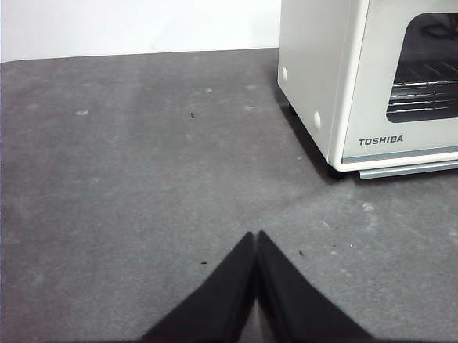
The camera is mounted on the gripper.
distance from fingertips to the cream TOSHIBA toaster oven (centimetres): 20.0
